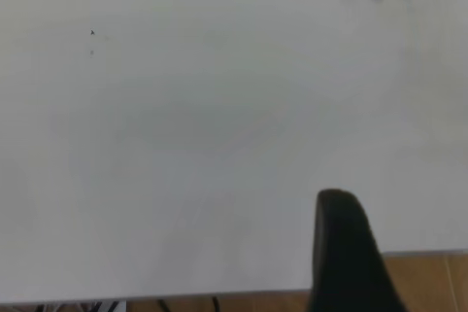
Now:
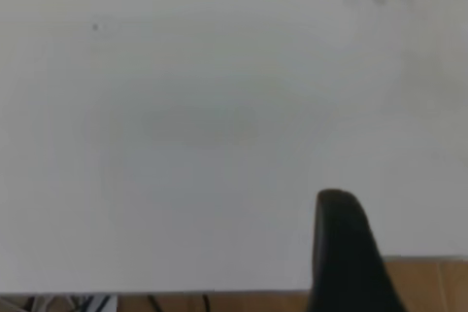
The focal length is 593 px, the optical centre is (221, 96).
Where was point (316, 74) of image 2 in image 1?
[314, 73]
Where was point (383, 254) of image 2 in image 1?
[382, 250]
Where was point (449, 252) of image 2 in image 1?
[453, 247]
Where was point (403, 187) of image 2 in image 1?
[405, 183]
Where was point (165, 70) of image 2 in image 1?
[163, 73]
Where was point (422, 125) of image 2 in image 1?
[423, 121]
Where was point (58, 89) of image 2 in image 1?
[57, 96]
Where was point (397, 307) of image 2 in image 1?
on the gripper
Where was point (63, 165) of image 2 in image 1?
[64, 172]
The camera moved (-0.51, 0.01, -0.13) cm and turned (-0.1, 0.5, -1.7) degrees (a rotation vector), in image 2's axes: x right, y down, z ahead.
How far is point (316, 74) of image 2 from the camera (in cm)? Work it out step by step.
In image 1: (314, 73)
Lens distortion: small
With the camera's turn undone = (314, 73) rotated by (0.1, -0.5, 1.7) degrees = (309, 75)
Disparity in x = 309 - 316 = -7 px, too small to triangulate
Depth ≈ 53.3 cm
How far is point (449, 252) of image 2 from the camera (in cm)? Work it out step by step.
In image 1: (453, 247)
Lens distortion: small
With the camera's turn undone = (453, 247) rotated by (0.1, -0.5, 1.7) degrees = (442, 252)
Disparity in x = 442 - 449 = -7 px, too small to triangulate
Depth ≈ 46.8 cm
